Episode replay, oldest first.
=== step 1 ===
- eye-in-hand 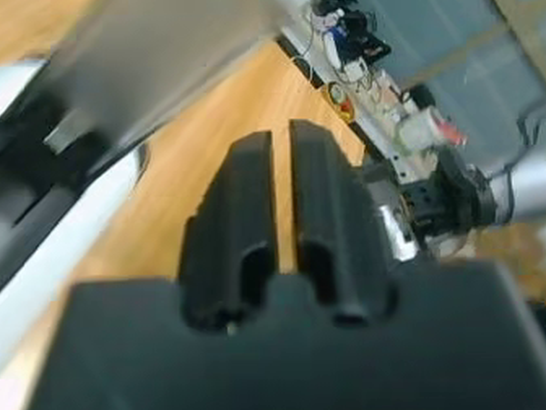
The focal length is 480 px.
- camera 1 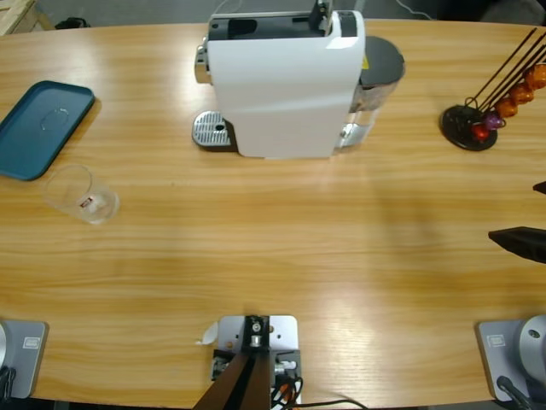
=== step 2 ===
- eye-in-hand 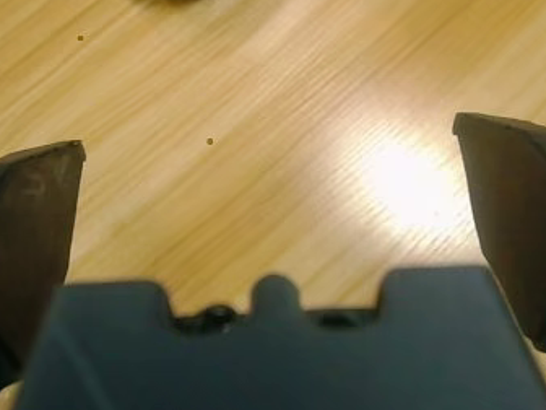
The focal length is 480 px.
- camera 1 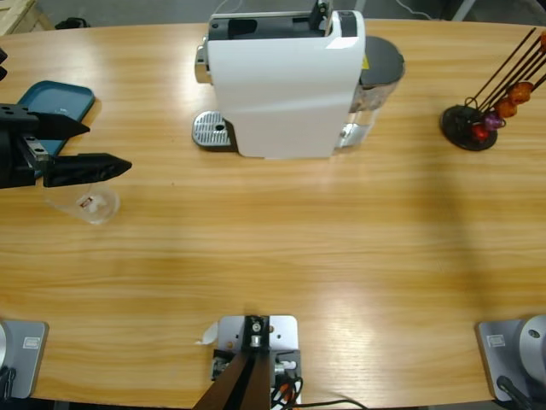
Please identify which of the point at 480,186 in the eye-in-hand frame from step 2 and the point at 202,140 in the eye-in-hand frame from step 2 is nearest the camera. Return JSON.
{"value": "point at 480,186 in the eye-in-hand frame from step 2"}
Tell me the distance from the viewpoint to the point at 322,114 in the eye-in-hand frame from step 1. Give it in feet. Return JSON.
{"value_ft": 3.1}
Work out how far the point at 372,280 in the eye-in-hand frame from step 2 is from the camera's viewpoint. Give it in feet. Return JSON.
{"value_ft": 0.9}
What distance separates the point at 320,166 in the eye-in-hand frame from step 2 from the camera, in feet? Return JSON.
{"value_ft": 0.9}
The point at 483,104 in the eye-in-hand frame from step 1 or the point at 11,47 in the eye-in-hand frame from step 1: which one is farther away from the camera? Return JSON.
{"value": "point at 483,104 in the eye-in-hand frame from step 1"}
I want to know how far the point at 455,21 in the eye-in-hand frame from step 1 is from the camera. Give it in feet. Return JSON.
{"value_ft": 7.9}
